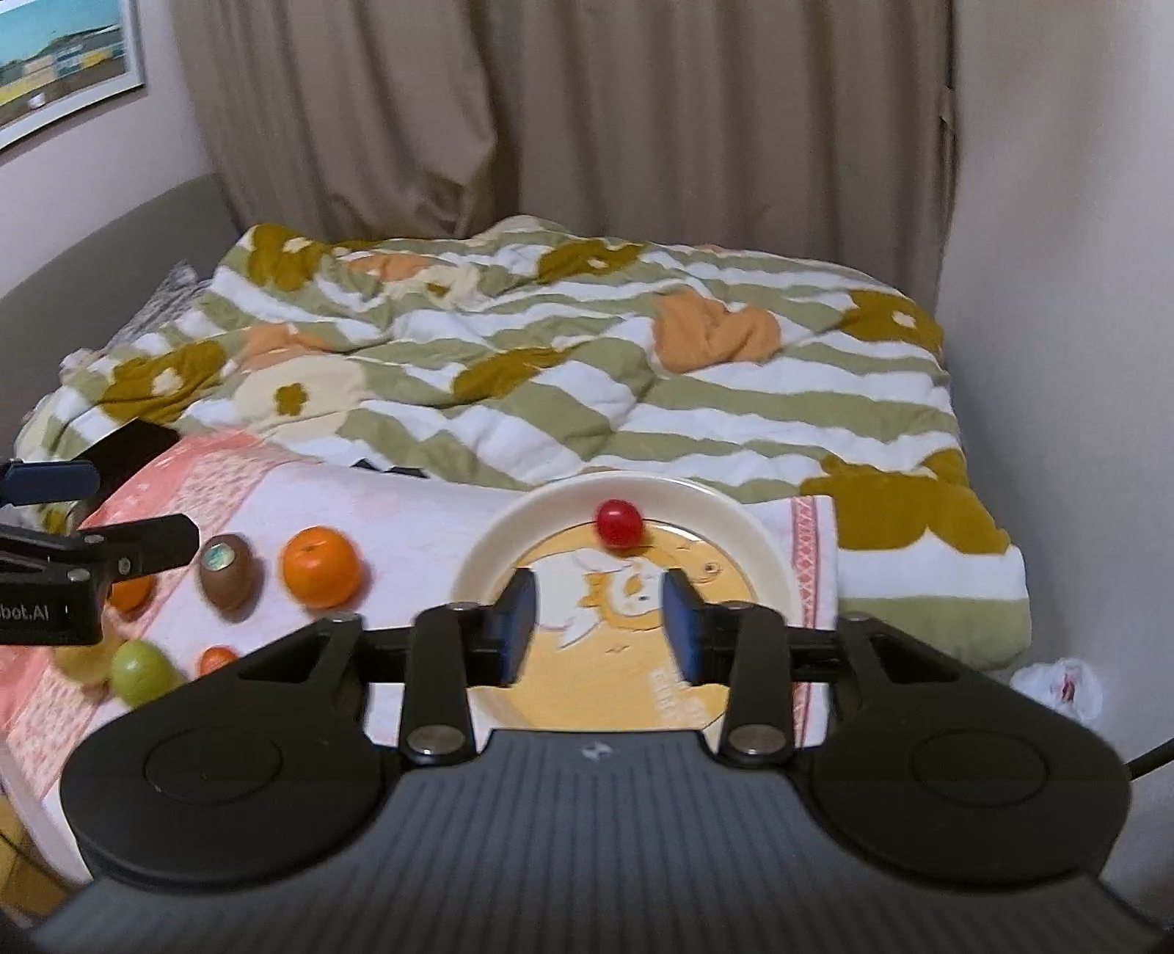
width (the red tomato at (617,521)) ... 3.1 centimetres
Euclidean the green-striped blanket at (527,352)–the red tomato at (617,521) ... 58.9 centimetres
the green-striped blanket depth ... 88.1 centimetres
